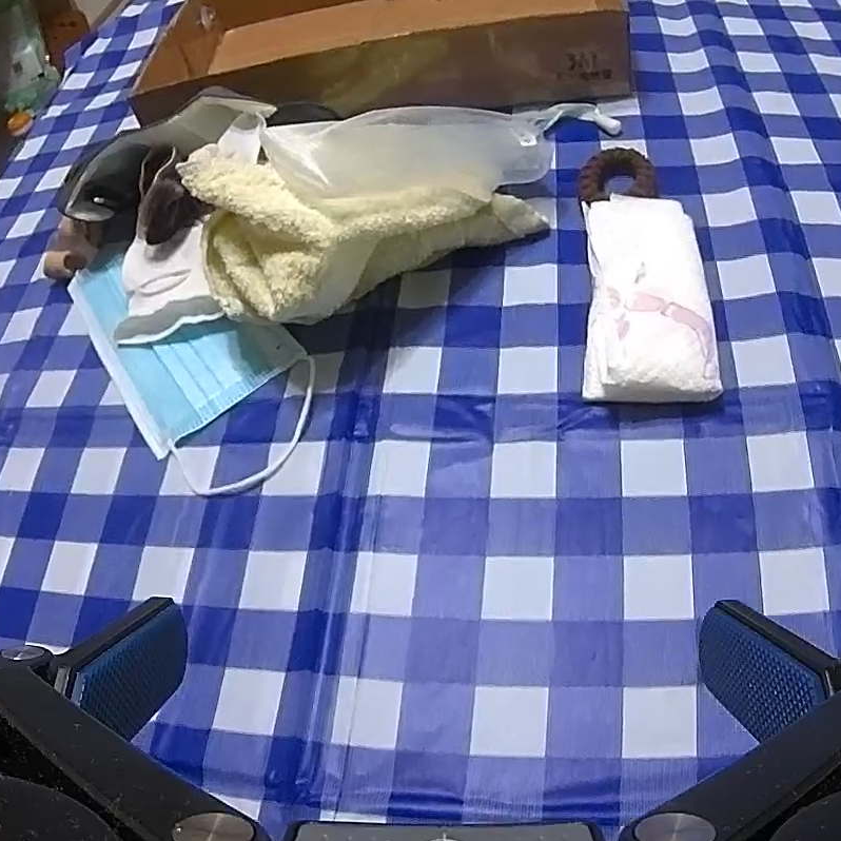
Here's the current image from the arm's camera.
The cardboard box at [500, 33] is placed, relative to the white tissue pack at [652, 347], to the left in this shot.
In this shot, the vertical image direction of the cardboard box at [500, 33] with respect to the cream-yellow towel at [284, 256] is up.
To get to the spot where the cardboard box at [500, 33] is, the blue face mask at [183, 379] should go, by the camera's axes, 17.2 cm right, 21.6 cm up and 4.3 cm forward.
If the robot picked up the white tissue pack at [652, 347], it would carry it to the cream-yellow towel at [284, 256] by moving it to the left in the frame.
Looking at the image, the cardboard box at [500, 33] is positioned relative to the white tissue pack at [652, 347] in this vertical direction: up.
